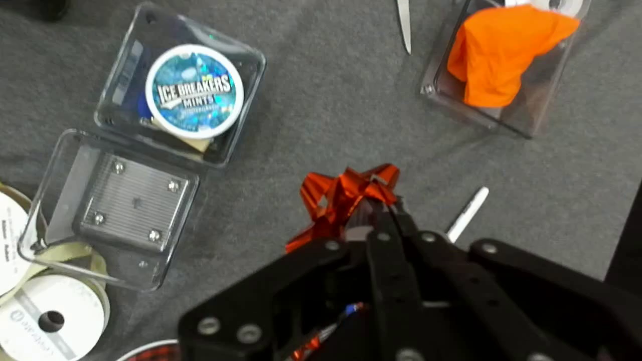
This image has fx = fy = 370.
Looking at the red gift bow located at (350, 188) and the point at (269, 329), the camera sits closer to the point at (269, 329).
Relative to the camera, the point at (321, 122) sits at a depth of 38.2 cm.
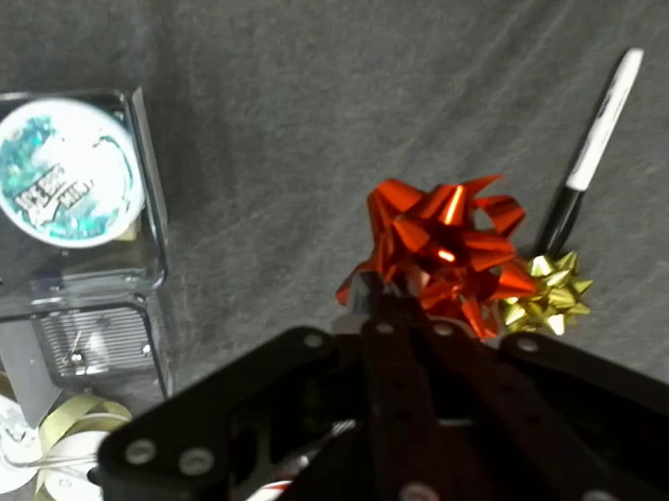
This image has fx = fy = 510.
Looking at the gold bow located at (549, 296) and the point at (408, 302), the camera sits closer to the point at (408, 302).
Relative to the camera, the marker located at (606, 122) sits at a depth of 33.9 cm.
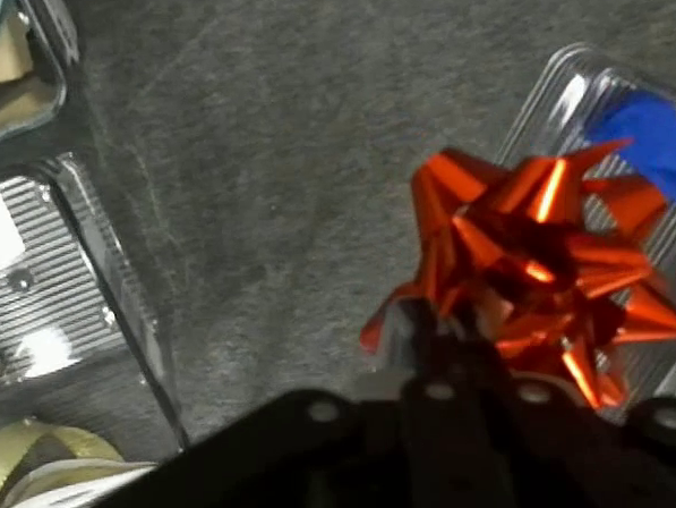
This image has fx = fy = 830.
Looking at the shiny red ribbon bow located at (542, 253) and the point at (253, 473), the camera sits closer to the point at (253, 473).
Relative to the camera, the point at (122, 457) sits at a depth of 32.7 cm.
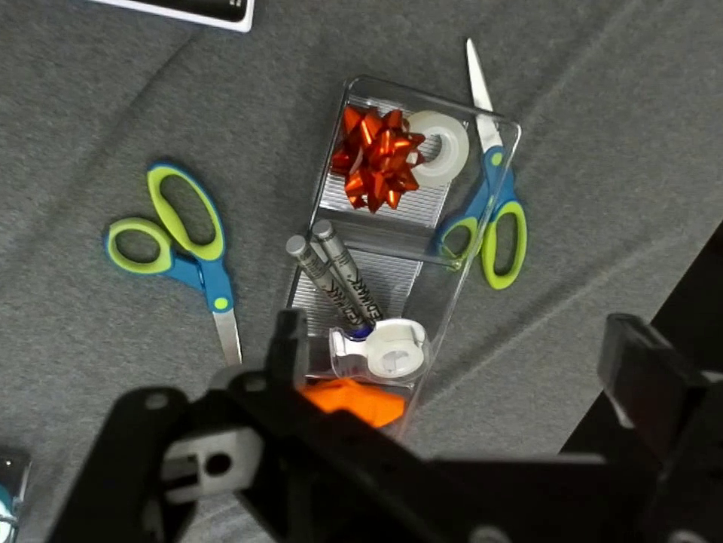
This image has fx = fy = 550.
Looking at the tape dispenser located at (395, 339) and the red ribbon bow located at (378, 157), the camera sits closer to the red ribbon bow.
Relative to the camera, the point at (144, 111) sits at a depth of 36.4 cm.
